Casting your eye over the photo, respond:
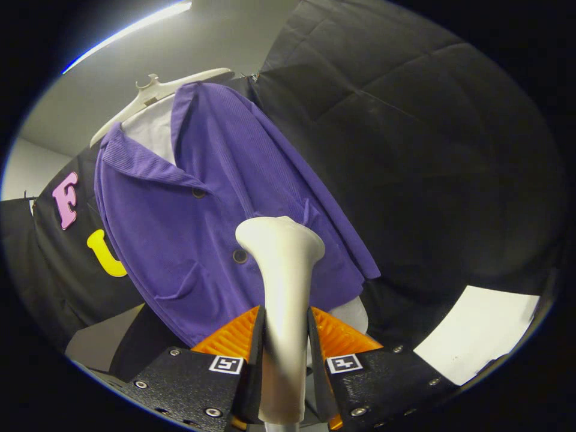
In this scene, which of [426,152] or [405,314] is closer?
[426,152]

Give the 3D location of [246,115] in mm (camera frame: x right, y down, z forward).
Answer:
(-70, -200, 293)

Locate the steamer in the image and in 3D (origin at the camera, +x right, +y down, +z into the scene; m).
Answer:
[281,270], at (-0.004, 0.045, 0.137)

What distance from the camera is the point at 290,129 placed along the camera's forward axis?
3.340 ft

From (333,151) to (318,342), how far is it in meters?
0.854

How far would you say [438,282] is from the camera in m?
0.541

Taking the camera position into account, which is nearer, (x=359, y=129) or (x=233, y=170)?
(x=233, y=170)

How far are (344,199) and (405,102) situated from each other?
0.575 metres

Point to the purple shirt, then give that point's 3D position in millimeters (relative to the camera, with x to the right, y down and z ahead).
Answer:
[206, 240], at (-126, 42, 281)

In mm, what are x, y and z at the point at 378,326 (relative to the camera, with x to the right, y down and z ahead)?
(597, 815, 991)

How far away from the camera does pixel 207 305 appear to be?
0.911ft

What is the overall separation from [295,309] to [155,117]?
0.432m

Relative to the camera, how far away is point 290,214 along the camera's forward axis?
297mm

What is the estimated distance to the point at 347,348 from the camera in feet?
0.249

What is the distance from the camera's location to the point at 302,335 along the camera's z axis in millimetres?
110

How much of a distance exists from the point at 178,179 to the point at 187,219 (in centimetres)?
7.4

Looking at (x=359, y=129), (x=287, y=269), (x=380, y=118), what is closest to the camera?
(x=287, y=269)

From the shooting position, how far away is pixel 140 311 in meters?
0.307

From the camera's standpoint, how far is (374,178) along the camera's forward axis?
2.238 feet
